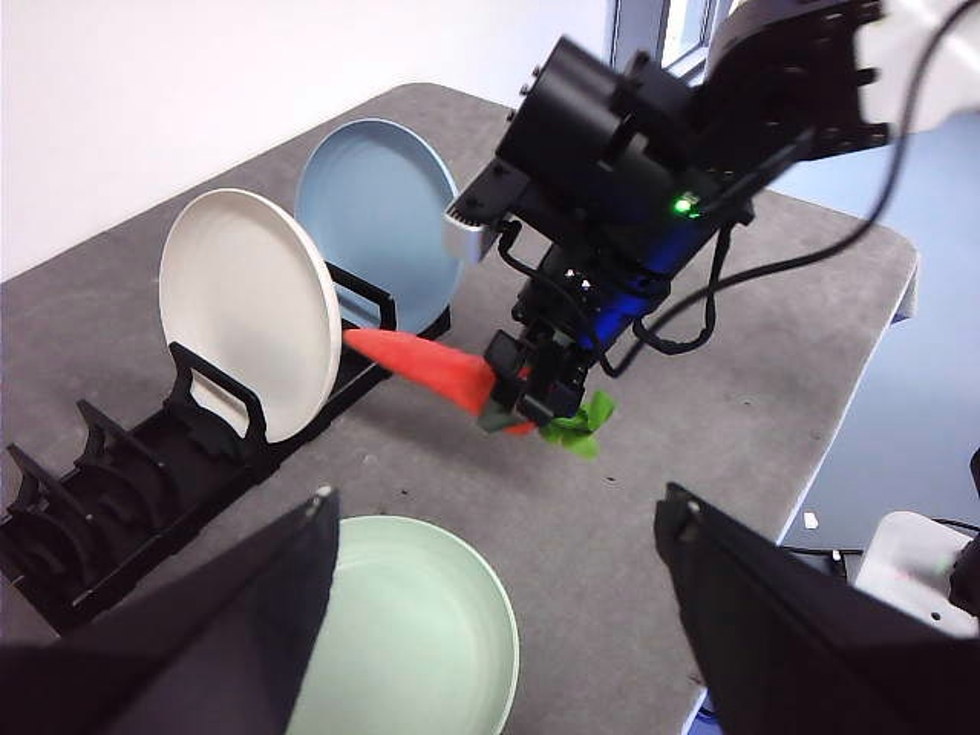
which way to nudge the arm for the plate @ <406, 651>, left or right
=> left
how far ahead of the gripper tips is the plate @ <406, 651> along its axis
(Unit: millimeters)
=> 251 millimeters
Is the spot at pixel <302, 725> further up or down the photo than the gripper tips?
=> down
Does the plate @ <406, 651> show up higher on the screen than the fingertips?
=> no
